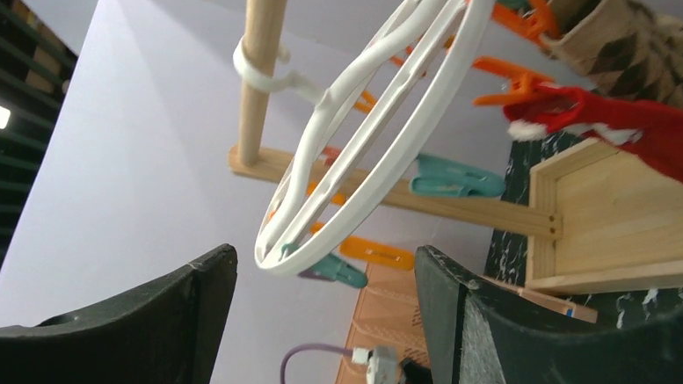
Q: Swinging the camera right or left: which one points it more away from the red sock located at (655, 133)?
A: Left
Q: In the camera's view, would moving the gripper a little to the left bring it sideways nearer to the argyle sock located at (638, 46)?
A: No
Q: With y measured downward from the top of the image, whose center has the higher y number, the argyle sock located at (638, 46) or the red sock located at (655, 133)?
A: The red sock
Q: Suppose the picture is shown in a mirror. Does the red sock located at (655, 133) then appear on the right?
A: No
Q: To drag a selection box from the center of the argyle sock located at (638, 46) to the center of the red sock located at (655, 133) in top-origin pixel coordinates, would the y displacement be negative or positive?
A: Positive
